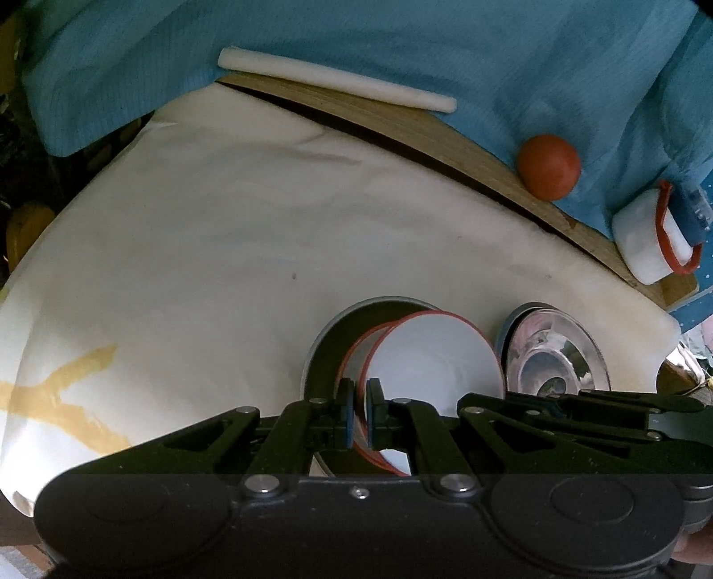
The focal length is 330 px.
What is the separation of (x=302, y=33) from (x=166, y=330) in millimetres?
254

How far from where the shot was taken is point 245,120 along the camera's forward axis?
0.832 ft

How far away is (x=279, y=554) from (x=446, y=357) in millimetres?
159

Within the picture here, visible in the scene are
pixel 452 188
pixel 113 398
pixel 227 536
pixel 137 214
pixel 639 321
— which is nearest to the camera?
pixel 227 536

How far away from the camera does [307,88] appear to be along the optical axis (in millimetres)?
236

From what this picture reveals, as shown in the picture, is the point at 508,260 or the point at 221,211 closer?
the point at 221,211

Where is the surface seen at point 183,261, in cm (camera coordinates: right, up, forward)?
(-11.8, 3.1, 19.7)

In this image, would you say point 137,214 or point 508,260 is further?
point 508,260

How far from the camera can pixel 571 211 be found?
12.47 inches

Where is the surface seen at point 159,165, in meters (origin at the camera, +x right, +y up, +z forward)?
(-0.161, 0.113, 0.211)

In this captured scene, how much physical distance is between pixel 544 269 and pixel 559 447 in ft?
1.110

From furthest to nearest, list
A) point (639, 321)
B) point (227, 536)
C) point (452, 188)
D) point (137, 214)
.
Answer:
1. point (639, 321)
2. point (452, 188)
3. point (137, 214)
4. point (227, 536)

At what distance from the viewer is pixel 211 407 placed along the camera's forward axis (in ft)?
0.552

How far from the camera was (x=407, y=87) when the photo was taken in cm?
25.6

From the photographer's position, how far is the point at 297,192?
260 mm

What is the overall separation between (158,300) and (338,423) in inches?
5.70

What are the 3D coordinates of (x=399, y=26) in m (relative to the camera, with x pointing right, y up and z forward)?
(0.032, 0.246, 0.213)

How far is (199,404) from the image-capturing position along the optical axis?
166 millimetres

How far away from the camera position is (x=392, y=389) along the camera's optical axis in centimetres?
17.9

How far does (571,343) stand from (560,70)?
0.273 meters

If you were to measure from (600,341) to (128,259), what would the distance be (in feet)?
1.598

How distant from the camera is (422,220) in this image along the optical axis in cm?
30.2

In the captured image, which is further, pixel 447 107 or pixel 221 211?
pixel 447 107
